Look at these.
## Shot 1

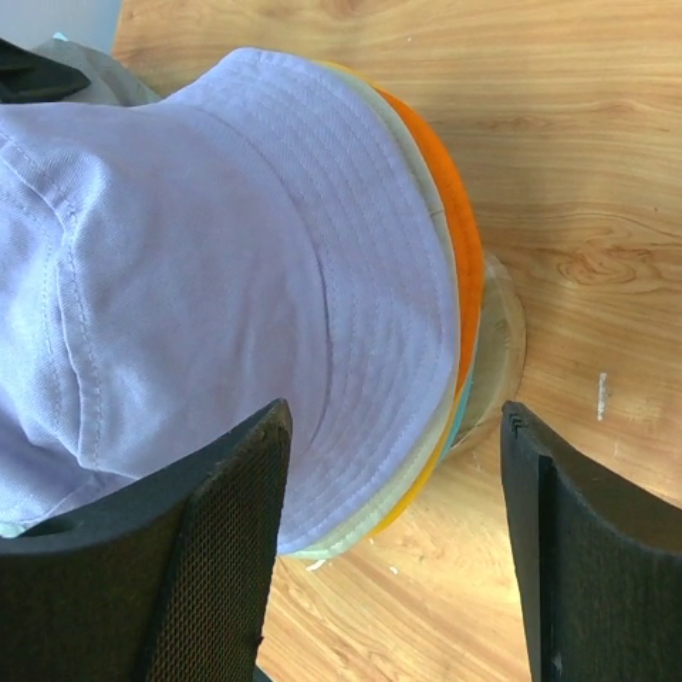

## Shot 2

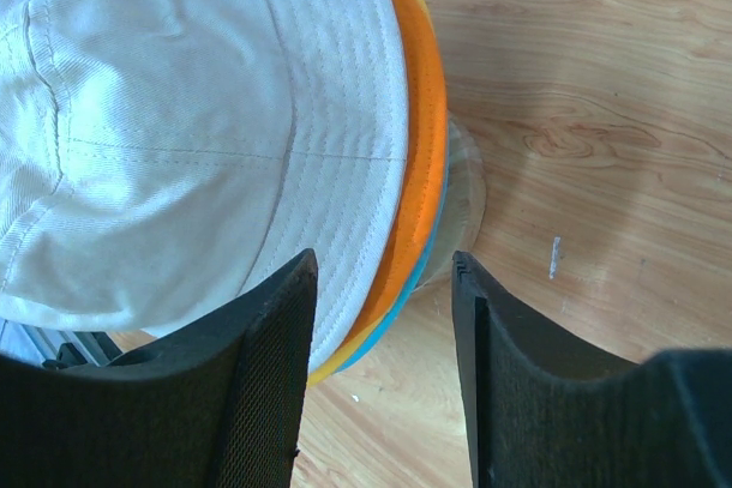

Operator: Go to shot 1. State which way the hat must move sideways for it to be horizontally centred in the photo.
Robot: right
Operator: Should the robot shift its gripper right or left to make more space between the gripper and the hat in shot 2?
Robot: right
